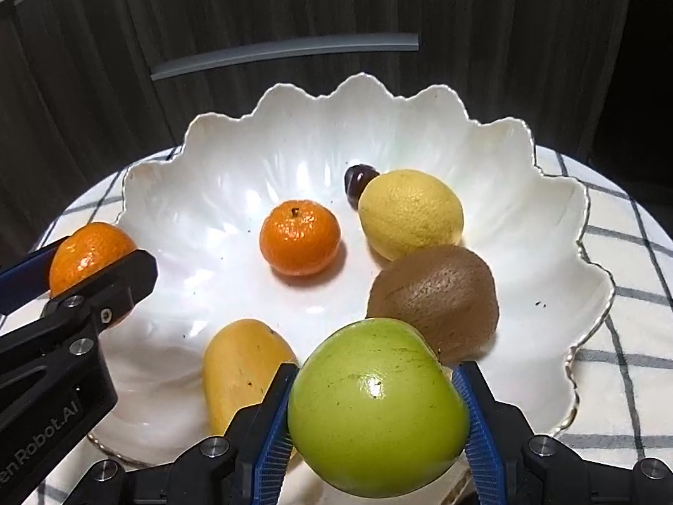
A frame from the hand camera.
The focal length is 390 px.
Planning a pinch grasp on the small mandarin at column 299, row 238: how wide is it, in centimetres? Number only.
4.8
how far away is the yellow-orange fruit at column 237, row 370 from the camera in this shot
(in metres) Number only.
0.161
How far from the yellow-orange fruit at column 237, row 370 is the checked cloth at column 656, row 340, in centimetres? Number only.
24.5
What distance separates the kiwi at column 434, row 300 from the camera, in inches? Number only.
6.6
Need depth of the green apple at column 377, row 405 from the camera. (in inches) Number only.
3.2
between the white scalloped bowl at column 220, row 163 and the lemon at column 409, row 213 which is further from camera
white scalloped bowl
